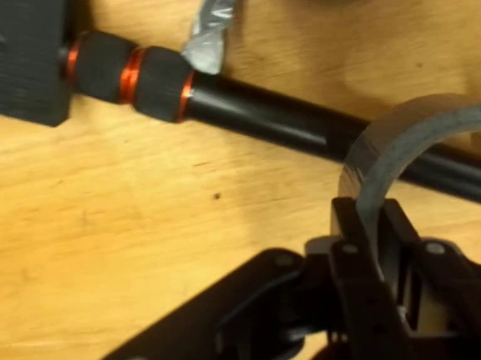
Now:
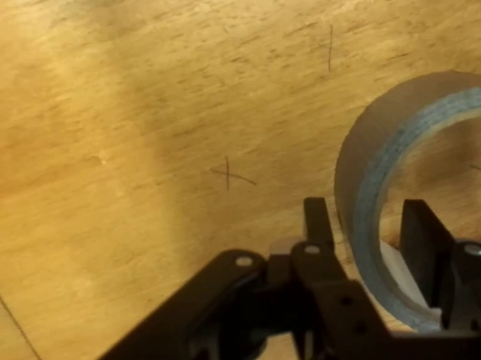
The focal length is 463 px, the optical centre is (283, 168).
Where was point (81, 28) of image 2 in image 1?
out of view
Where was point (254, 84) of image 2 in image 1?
[38, 232]
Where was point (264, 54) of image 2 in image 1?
[43, 218]
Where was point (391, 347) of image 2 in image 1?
on the gripper
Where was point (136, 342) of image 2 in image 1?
on the gripper
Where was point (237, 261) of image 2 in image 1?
on the gripper
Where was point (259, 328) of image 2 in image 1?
on the gripper
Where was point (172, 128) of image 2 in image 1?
out of view
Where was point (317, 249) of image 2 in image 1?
on the gripper
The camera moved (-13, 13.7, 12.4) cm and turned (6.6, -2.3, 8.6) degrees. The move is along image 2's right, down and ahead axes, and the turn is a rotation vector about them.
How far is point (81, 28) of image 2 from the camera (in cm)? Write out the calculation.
Match in image 1: out of view, so can't triangulate
Depth: about 18.0 cm
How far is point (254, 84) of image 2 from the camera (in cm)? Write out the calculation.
Match in image 1: (38, 232)
Lens distortion: small
With the camera's turn undone = (38, 232) rotated by (-6.6, 2.3, -8.6) degrees = (71, 321)
Disparity in y = 321 - 84 = 237 px
Pixels from centre = 321 - 168 = 153 px
Depth = (focal length * move down - pixels from centre * move ahead) / disparity = (463 * 13.7 - 153 * 12.4) / 237 = (6343.1 - 1897.2) / 237 = 4445.9 / 237 = 18.8 cm
